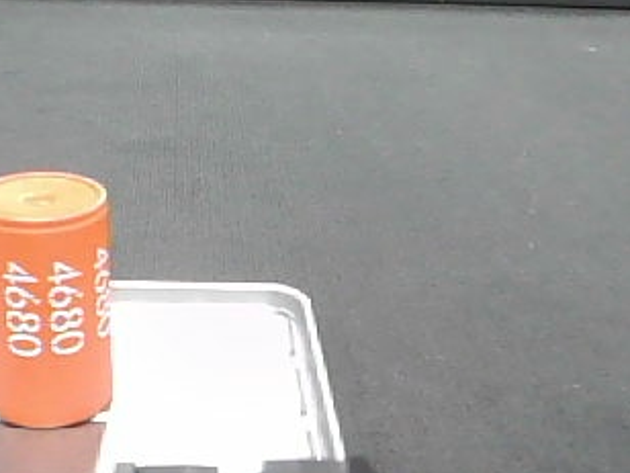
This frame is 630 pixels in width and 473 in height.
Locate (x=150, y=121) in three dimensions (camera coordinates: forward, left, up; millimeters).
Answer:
(673, 110, 77)

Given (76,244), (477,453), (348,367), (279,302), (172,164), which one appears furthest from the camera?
(172,164)

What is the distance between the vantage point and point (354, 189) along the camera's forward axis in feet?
1.935

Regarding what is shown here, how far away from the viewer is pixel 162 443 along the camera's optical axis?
0.350 m

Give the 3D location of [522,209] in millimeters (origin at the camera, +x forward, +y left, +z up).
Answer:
(579, -115, 15)

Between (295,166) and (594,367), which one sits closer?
(594,367)

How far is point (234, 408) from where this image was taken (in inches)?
14.72

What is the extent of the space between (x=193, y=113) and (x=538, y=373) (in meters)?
0.356

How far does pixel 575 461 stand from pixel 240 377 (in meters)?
0.126

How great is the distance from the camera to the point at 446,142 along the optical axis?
674 millimetres

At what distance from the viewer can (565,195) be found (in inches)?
23.71

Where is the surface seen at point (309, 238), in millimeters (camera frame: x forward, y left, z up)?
(524, 3, -1)

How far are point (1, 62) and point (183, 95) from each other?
0.522ft

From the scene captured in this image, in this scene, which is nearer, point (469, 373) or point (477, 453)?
point (477, 453)

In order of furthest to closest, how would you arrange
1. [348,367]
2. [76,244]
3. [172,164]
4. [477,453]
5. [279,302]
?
[172,164], [279,302], [348,367], [477,453], [76,244]

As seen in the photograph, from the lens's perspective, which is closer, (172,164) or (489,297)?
(489,297)

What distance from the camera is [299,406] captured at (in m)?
0.380

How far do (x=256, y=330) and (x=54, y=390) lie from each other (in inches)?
4.21

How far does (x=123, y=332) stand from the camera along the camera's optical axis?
417 millimetres

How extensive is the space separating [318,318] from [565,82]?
17.80 inches

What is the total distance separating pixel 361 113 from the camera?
0.720 meters

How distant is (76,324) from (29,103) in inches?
15.30

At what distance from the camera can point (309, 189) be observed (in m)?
0.585
